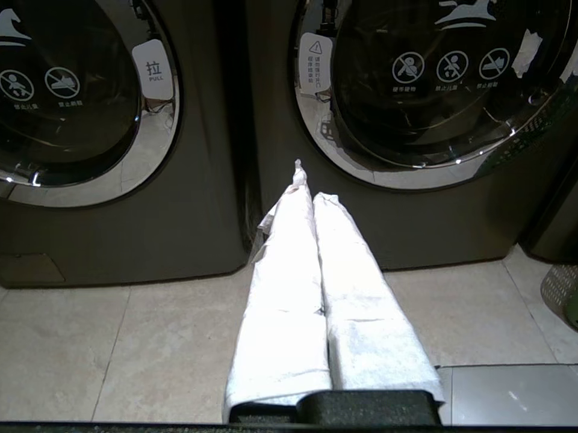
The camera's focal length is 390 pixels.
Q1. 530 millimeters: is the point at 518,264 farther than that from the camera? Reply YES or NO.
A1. YES

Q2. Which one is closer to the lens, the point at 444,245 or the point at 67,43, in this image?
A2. The point at 67,43, I think.

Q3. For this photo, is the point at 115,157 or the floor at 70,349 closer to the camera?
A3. That's the point at 115,157.

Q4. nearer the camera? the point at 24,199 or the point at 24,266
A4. Pretty sure it's the point at 24,199.

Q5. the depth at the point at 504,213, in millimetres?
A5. That's 961 millimeters.

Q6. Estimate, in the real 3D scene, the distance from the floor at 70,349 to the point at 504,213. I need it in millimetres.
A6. I'd say 1103 millimeters.

